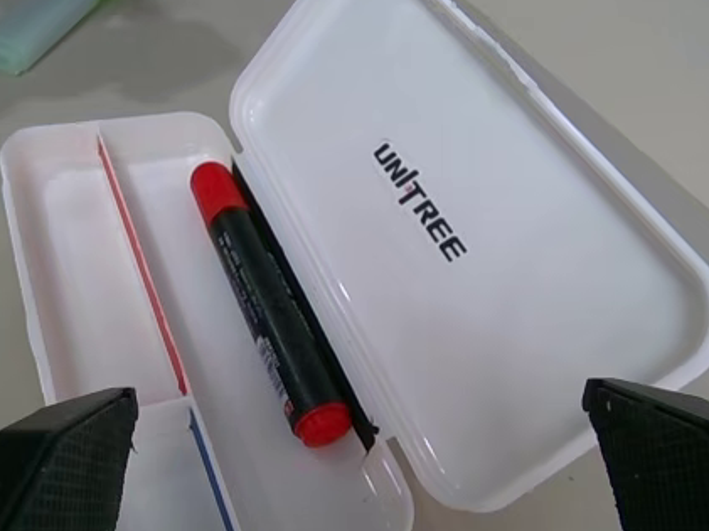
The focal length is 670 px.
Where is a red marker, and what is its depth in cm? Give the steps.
Pixel: (266, 322)
Opposite edges: (245, 314), (288, 292)
Span in the image = √((288 − 245)² + (314 − 292)²) = 48 px
Real span ≈ 1.5 cm
Depth = focal length × real span ÷ span in the image = 670 × 1.5 ÷ 48 = 20.9 cm
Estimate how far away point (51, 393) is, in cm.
18.4
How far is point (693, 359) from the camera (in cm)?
13.7
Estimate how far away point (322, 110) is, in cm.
22.7
